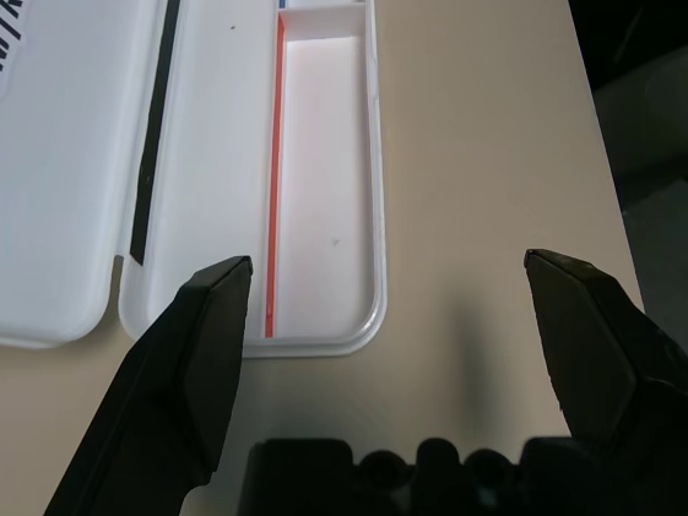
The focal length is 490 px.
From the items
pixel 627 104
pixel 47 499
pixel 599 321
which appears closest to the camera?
pixel 599 321

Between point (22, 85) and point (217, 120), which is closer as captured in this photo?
point (22, 85)

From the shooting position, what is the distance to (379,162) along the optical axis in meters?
0.180

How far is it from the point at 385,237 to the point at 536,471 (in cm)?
11.5

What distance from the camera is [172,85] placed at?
7.68 inches

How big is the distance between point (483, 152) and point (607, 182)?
0.045m

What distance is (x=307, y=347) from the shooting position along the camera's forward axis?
15.7 centimetres

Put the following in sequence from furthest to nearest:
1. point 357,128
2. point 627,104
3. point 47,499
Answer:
point 627,104, point 357,128, point 47,499

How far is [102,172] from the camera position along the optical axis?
0.168 m

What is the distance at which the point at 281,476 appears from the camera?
63 millimetres

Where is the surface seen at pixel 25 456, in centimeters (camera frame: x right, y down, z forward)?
(-10.0, 6.2, 15.3)

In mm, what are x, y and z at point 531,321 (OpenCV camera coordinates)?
(61, 21, 157)

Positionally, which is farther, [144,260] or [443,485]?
[144,260]

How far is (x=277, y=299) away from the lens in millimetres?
163

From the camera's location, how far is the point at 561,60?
0.635ft

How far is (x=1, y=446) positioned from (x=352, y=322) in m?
0.117

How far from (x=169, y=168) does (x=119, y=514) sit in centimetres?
13.7

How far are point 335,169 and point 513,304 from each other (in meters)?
0.079

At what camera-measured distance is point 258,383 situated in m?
0.156

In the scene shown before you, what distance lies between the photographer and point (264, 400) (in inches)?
6.08

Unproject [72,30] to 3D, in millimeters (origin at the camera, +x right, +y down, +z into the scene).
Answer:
(-94, -79, 168)

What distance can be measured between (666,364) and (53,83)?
0.184 metres

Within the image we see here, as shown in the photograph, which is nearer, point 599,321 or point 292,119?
point 599,321
